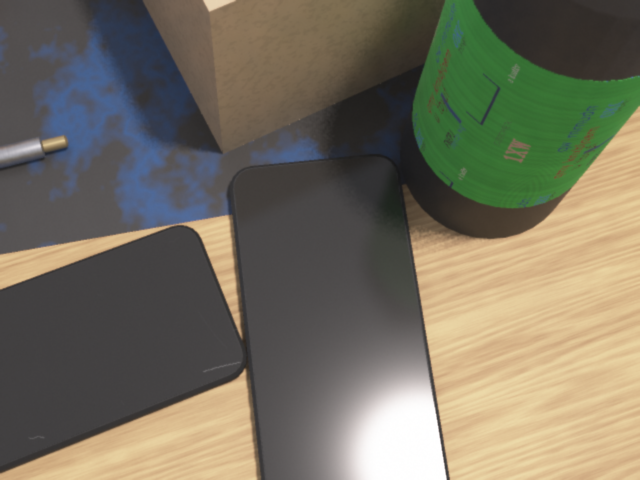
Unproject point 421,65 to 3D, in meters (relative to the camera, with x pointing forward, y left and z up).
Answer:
(0.462, -0.046, 0.080)

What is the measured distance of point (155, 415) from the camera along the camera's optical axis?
16.04 inches

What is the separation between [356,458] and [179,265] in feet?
0.35

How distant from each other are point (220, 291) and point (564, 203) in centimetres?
15.6

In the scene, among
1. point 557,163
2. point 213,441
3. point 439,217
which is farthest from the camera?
point 439,217

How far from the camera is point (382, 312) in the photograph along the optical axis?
16.41 inches

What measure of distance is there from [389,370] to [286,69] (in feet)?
0.42

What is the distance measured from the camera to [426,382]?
409 millimetres

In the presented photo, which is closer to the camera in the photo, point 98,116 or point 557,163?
point 557,163

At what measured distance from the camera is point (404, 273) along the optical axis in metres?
0.42

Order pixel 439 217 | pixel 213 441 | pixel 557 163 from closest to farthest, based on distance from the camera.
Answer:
pixel 557 163 < pixel 213 441 < pixel 439 217

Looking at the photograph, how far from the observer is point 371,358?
41.1 cm

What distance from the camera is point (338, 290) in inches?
16.48

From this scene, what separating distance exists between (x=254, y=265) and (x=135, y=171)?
6.9 centimetres

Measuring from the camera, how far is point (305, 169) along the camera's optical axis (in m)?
0.43

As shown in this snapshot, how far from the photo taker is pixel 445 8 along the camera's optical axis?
338 mm

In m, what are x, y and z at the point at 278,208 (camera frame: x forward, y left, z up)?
(0.428, 0.018, 0.013)

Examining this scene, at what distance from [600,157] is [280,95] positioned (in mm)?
148

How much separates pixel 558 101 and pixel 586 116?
1.5 cm

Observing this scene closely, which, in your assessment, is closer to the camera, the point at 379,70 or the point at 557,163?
the point at 557,163

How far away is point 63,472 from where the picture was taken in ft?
1.31

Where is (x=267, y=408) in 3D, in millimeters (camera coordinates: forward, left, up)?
(402, 21, -67)
